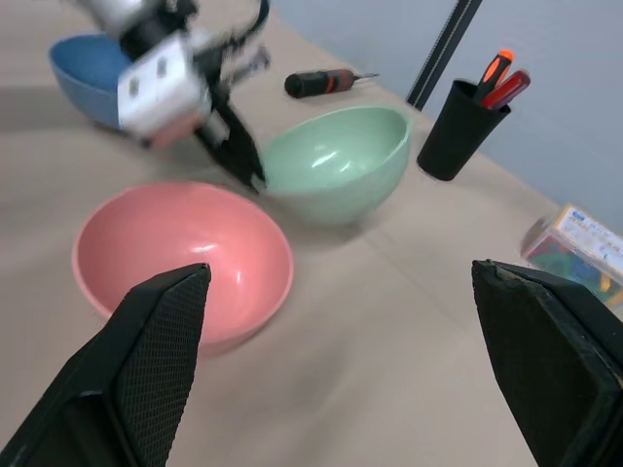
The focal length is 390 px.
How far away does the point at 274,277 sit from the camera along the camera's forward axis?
275mm

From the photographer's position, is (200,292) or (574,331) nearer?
(574,331)

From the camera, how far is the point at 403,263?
0.393 metres

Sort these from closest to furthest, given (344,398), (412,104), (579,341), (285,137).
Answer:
(579,341), (344,398), (285,137), (412,104)

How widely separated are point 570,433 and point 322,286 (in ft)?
0.894

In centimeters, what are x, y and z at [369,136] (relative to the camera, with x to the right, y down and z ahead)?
(6.1, -9.1, 36.7)

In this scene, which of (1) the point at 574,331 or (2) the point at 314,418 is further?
(2) the point at 314,418

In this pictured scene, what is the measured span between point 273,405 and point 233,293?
0.086 metres

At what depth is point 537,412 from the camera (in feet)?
0.230

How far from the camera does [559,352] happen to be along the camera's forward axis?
0.210ft

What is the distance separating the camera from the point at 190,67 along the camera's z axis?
21.3cm

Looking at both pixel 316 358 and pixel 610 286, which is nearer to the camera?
pixel 316 358

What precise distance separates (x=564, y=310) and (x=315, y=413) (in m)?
0.215

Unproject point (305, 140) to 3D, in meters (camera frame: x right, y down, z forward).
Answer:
(0.000, -0.091, 0.382)

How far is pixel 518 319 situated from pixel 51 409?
0.083 meters

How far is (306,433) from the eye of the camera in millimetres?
240

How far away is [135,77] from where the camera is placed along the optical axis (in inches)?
8.62

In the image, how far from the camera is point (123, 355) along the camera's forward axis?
6.1 centimetres

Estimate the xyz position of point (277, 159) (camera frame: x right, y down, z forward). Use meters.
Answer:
(-0.027, -0.070, 0.370)

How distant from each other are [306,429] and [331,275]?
0.137 m

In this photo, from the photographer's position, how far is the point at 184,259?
0.967 ft

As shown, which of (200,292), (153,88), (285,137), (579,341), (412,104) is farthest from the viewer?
(412,104)

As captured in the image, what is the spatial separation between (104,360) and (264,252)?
0.754ft
